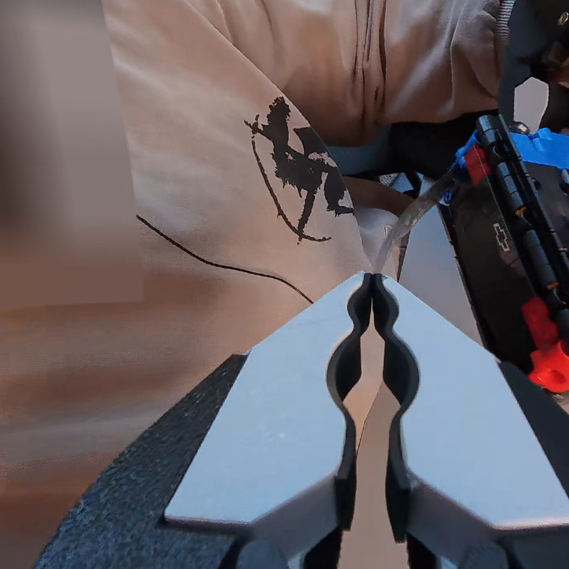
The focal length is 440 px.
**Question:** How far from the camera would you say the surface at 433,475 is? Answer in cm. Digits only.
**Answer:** 6.5

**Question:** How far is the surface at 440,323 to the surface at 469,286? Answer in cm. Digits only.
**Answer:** 8.3

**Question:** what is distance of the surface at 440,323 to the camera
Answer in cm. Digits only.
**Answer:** 10.1

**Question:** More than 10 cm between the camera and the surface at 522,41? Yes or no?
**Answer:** Yes

